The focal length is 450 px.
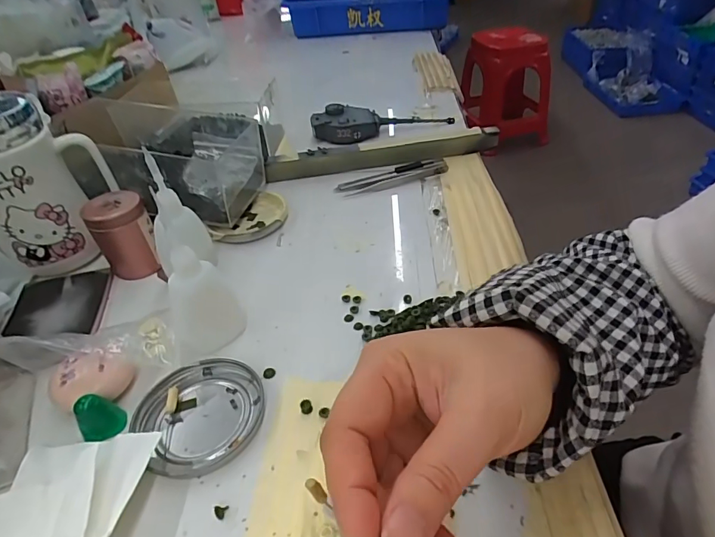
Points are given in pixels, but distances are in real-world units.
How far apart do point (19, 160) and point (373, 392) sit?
352mm

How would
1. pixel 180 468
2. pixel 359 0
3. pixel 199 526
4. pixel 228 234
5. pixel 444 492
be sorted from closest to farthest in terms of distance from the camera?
pixel 444 492, pixel 199 526, pixel 180 468, pixel 228 234, pixel 359 0

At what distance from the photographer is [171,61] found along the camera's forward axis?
35.92 inches

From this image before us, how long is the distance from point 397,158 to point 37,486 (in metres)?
0.423

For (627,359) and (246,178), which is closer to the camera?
(627,359)

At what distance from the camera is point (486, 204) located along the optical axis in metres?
0.457

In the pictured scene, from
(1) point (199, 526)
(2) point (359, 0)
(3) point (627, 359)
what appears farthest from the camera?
(2) point (359, 0)

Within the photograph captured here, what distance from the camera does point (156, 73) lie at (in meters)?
0.618

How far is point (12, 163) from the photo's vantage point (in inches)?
14.35

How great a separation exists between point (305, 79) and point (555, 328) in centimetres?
101.6

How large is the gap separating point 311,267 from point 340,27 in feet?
2.573

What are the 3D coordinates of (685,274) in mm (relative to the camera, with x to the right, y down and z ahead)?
(209, 4, 268)

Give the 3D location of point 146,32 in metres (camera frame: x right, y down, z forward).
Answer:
(-0.372, -0.419, 0.843)

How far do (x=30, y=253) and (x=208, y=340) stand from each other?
7.47 inches

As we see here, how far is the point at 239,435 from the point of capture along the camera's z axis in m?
0.288

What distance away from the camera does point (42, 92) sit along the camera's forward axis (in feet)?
1.699

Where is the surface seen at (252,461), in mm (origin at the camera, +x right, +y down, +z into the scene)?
(-61, 114, 275)

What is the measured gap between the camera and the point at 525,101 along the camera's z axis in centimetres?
215.5

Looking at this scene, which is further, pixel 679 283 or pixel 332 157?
pixel 332 157

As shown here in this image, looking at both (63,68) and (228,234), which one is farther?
(63,68)

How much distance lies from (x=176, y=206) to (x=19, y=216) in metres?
0.124

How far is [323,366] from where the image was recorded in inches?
12.86

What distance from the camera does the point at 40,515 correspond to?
26.2cm
